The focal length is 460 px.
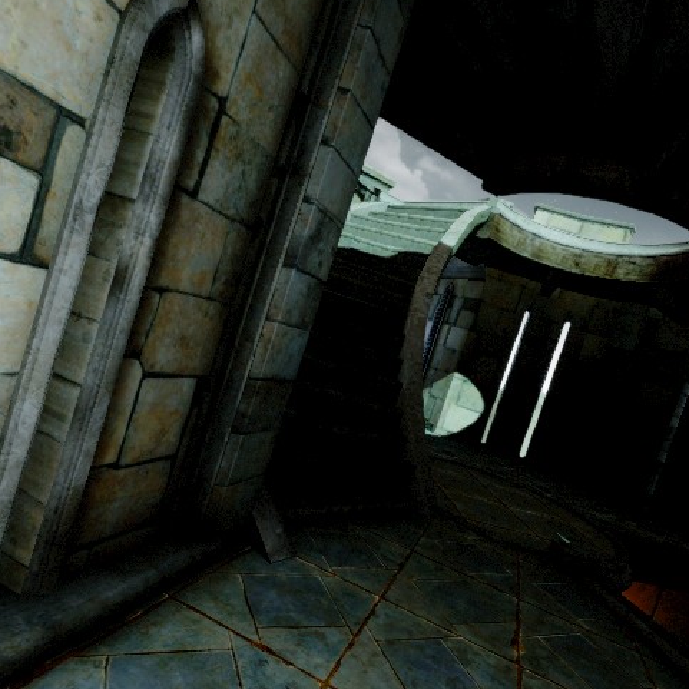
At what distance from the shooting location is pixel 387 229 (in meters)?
8.07

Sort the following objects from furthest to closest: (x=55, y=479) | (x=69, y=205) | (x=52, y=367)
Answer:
(x=55, y=479) > (x=52, y=367) > (x=69, y=205)

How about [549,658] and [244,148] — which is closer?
[244,148]

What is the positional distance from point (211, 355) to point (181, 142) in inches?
44.3

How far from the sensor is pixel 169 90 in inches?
78.4

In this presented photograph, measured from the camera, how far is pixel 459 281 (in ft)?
37.9

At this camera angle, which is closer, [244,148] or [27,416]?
[27,416]

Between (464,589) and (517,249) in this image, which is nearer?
(464,589)

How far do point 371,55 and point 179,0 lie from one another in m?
1.41

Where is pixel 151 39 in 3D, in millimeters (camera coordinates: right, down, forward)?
(-755, -1211, 1994)

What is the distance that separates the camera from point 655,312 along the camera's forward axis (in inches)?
360

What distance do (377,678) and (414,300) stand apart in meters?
4.78

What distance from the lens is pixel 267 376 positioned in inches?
115

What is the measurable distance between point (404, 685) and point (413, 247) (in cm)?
621

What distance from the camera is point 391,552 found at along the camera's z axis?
12.2 feet

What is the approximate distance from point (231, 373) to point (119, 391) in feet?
2.41

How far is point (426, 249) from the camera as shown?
731cm

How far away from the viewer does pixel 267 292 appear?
112 inches

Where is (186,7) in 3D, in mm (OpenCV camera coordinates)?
(-584, -1275, 1895)

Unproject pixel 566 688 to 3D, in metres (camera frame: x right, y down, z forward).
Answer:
(1.35, 2.08, 2.54)

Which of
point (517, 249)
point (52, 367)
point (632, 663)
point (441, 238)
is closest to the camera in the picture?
point (52, 367)

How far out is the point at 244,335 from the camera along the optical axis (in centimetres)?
284

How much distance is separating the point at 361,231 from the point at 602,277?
4154 mm
